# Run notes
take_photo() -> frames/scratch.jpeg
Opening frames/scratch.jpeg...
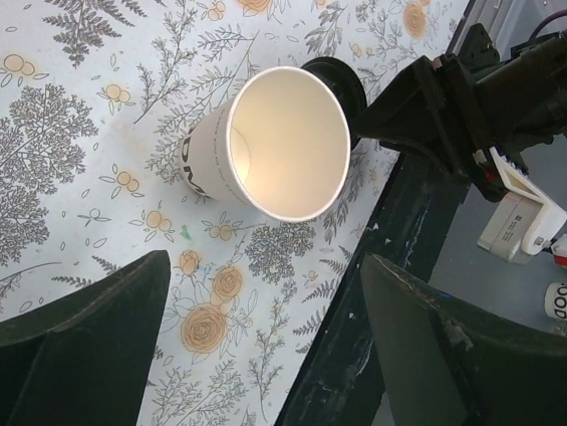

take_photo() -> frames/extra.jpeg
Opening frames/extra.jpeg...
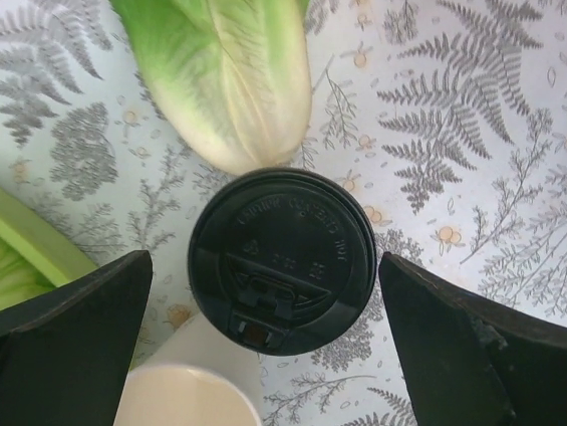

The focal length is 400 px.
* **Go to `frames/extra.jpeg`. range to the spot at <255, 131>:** 207 millimeters.
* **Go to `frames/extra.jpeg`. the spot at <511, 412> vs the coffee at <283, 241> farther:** The coffee at <283, 241>.
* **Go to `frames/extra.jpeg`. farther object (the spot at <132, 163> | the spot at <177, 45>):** The spot at <132, 163>.
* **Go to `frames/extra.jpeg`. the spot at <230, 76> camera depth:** 197 millimeters.
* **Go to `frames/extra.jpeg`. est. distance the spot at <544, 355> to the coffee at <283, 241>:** 121 millimeters.
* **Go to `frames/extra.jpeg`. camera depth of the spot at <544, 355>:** 63 millimeters.
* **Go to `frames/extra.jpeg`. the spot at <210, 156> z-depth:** 222 millimeters.
